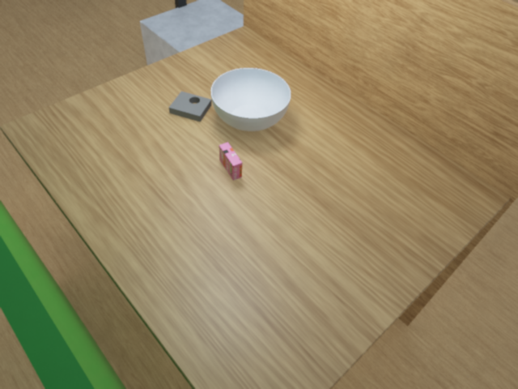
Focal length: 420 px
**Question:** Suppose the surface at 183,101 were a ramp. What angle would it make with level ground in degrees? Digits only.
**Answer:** 0

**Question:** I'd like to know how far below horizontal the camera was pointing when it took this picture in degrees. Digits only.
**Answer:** 51

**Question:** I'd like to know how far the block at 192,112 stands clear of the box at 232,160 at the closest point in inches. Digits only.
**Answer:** 7

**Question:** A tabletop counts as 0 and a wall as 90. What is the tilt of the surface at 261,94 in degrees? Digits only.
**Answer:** 46

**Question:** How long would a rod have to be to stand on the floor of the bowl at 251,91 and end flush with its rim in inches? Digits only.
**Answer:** 4

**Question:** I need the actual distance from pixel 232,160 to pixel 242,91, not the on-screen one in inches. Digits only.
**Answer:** 13

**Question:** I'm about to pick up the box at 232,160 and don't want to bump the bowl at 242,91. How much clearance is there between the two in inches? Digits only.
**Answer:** 3

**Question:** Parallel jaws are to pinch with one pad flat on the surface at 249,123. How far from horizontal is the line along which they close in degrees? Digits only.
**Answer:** 9

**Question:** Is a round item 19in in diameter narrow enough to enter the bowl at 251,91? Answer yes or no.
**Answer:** no

